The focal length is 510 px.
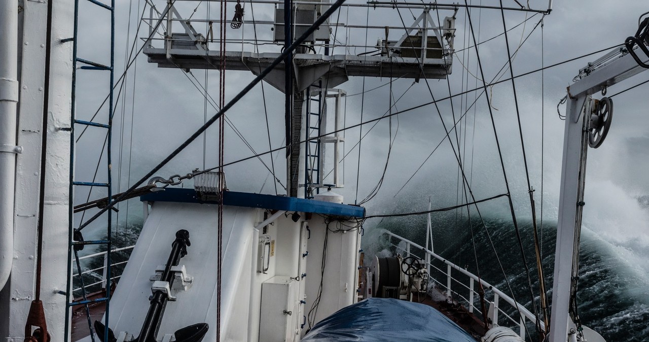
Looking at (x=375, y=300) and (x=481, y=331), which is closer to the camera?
(x=375, y=300)

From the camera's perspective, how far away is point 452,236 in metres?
28.6

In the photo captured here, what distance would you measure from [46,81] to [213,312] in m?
2.62

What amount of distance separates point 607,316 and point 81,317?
14760mm

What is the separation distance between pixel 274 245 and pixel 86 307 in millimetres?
3342

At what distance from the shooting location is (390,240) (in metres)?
23.5

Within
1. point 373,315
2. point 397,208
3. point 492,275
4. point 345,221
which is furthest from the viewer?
point 397,208

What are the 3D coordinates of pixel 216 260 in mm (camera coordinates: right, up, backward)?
(-1101, -915, -5164)

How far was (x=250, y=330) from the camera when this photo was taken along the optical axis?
5.54 metres

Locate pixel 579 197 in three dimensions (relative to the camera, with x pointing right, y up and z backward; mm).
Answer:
(2326, -238, -4613)

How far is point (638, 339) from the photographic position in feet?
45.7

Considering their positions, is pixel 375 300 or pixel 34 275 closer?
pixel 34 275

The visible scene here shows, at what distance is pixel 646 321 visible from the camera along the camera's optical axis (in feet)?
48.4

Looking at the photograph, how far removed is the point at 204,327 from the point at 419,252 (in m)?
23.4

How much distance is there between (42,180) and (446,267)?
885 inches

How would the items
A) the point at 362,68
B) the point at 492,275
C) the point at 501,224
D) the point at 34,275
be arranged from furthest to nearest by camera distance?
the point at 501,224 → the point at 492,275 → the point at 362,68 → the point at 34,275

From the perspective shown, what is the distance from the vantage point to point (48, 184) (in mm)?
3320

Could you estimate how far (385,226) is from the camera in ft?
103

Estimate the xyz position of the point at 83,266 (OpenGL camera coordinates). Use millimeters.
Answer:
(-11709, -4651, -24594)

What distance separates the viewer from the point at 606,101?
4.39 metres

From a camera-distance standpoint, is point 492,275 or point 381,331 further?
point 492,275

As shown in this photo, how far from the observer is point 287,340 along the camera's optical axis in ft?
19.8

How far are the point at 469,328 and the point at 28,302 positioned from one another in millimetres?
6479
